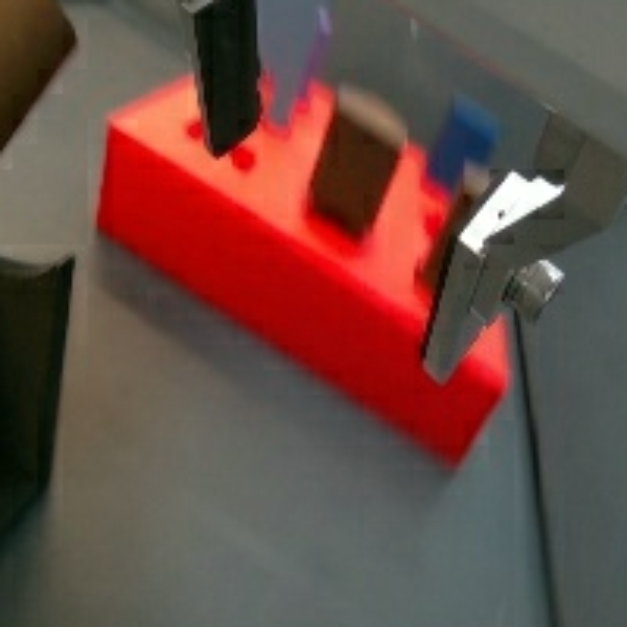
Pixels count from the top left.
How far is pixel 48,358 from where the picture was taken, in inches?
Approx. 5.8 inches.

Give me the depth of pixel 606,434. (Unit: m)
Approx. 0.292 metres.

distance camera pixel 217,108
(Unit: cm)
Approx. 15.5 centimetres.

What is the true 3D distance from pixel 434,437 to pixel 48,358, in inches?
Approx. 7.7 inches.

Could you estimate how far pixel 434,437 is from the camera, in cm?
Approx. 27.0 centimetres.

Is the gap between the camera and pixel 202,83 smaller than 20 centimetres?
Yes.

